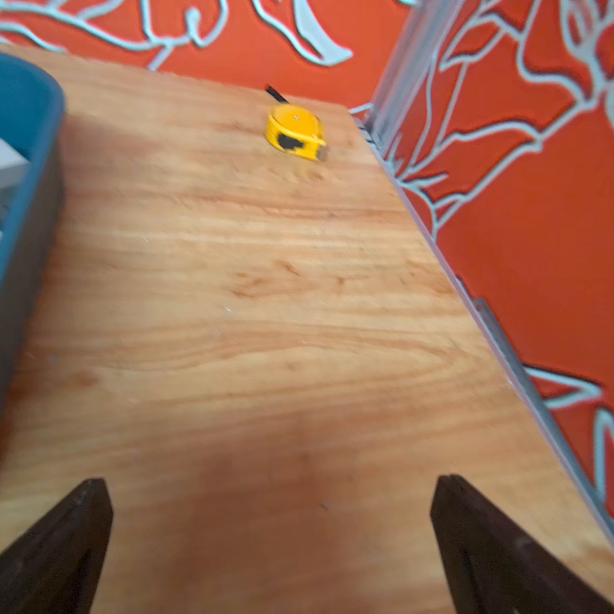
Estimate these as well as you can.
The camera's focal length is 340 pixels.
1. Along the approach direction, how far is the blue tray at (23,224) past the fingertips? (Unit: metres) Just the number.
0.070
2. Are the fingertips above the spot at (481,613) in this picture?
yes
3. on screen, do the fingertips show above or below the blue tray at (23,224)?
below
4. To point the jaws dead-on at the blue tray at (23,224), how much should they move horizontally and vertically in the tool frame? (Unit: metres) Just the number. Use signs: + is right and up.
-0.099, 0.052
